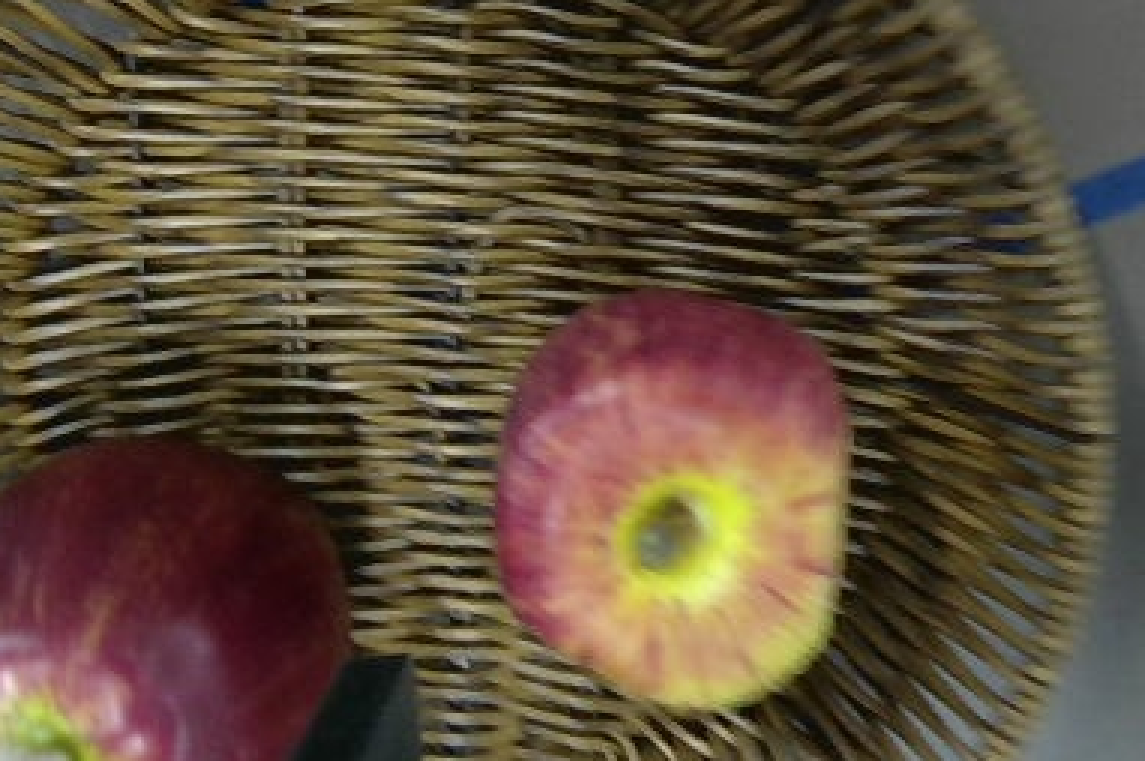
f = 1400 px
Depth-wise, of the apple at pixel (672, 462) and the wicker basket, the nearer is the apple.
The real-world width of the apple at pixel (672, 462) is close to 6 centimetres.
